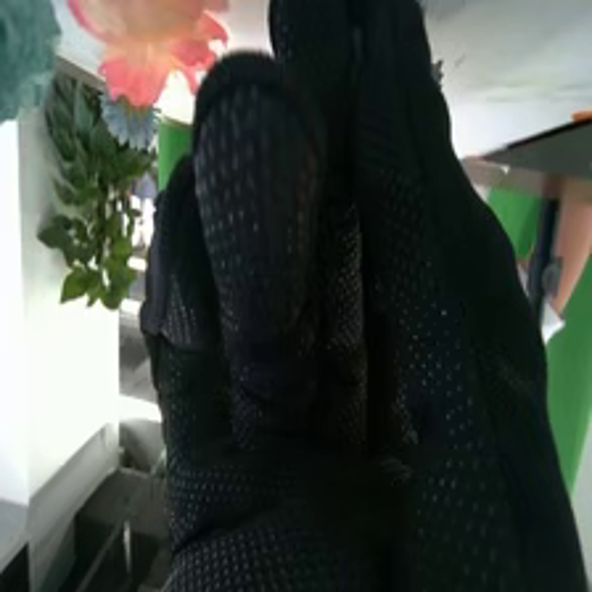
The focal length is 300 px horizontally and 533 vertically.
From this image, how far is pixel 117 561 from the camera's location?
2751mm

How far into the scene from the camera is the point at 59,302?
2.434 metres

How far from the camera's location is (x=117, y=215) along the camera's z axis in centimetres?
248.0

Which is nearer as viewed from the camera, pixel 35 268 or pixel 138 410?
pixel 35 268

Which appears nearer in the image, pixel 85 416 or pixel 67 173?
pixel 67 173

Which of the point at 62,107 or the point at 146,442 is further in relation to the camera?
the point at 146,442

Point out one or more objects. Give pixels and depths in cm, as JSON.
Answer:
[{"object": "many-petalled pale blue-grey flower", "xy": [128, 122], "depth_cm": 19.5}]

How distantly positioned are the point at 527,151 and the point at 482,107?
0.081 meters

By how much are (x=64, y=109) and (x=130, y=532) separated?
2.198m

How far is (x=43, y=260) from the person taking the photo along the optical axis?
89.12 inches

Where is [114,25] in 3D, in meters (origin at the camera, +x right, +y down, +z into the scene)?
(-0.054, -0.044, 0.086)

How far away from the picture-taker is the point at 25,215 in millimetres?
2104

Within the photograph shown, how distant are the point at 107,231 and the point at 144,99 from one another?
108.56 inches

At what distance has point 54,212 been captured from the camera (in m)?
2.285

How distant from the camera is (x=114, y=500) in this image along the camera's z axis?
3204 millimetres

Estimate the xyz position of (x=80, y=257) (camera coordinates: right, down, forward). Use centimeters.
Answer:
(-168.3, -15.7, 227.9)

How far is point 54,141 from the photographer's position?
2.219 m
